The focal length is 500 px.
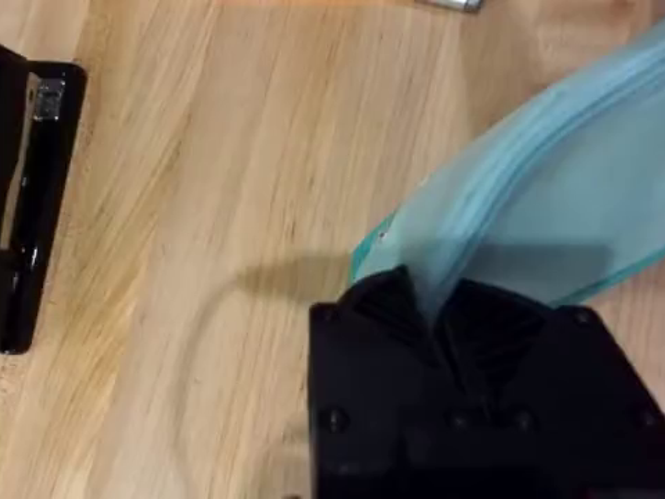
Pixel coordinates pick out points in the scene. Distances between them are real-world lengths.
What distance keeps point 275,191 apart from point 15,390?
0.204 meters

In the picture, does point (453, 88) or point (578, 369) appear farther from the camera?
point (453, 88)

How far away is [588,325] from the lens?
0.133 m

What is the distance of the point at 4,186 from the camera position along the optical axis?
280 millimetres

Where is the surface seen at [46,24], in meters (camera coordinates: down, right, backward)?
(-0.154, -0.196, -0.336)

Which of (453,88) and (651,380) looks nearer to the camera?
(651,380)

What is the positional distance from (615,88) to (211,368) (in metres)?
0.231

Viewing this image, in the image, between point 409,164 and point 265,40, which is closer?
point 409,164

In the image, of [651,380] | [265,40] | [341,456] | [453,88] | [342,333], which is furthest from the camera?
[265,40]

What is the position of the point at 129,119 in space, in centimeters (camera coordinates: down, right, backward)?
(-8.2, -12.9, -31.4)

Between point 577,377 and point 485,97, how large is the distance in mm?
200

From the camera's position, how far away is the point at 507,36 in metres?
0.283

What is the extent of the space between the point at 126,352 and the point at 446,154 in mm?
216

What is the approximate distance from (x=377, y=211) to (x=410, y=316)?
145 millimetres

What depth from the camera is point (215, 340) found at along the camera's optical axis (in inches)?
11.22

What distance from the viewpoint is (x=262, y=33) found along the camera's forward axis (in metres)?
0.307

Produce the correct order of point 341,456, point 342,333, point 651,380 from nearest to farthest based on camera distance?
point 341,456 → point 342,333 → point 651,380

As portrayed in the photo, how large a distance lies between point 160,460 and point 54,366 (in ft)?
0.292

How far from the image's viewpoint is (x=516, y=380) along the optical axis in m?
0.114

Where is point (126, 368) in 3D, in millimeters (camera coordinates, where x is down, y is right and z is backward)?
(70, -122, -291)

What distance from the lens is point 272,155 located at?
29.5cm

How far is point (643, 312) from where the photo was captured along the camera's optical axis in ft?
0.834

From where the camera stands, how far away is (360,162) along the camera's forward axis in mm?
286
